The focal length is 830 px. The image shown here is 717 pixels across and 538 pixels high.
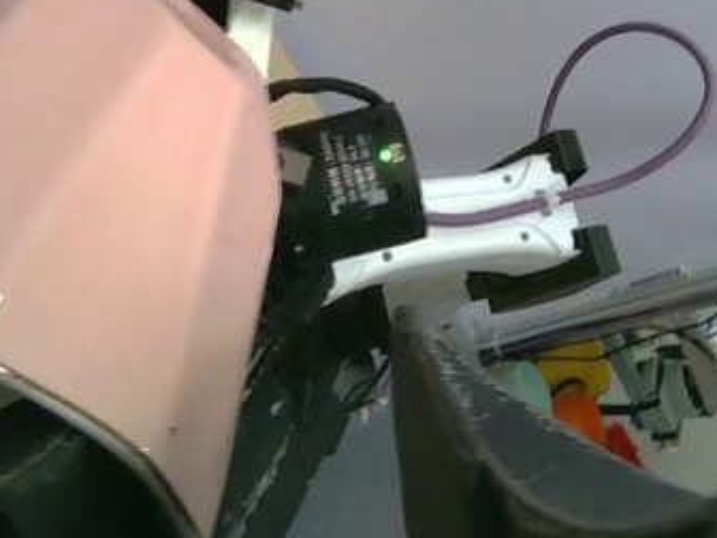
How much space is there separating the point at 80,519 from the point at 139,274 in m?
0.031

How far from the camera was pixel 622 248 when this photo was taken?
1.053 m

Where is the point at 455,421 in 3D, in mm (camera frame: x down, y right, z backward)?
(19, 12, -105)

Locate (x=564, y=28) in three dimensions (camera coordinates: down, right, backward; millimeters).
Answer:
(-273, 233, -927)

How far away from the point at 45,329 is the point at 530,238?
0.399 m

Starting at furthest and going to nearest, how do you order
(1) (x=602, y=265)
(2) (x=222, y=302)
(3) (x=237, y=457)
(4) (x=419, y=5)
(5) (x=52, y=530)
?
(4) (x=419, y=5), (3) (x=237, y=457), (1) (x=602, y=265), (2) (x=222, y=302), (5) (x=52, y=530)

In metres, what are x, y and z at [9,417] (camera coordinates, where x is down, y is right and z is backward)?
(0.017, -0.041, -0.097)

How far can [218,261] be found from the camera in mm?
126

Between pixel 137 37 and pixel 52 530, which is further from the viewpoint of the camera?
pixel 137 37

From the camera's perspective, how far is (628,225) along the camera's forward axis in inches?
40.77

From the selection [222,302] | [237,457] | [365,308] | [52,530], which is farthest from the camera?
[365,308]

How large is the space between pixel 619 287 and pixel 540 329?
12.3 cm

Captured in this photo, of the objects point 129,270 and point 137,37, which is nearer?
point 129,270

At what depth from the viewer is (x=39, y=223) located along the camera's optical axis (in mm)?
100

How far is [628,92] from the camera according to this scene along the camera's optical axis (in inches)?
37.32

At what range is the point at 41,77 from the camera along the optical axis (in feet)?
0.397

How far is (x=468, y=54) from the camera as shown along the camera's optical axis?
97.9 centimetres

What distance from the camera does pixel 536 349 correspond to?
3.844 ft

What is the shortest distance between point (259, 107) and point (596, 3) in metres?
0.835

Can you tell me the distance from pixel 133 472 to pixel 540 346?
3.610 feet

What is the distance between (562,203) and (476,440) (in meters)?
0.406

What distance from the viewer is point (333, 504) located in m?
0.834

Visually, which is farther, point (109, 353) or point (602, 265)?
point (602, 265)
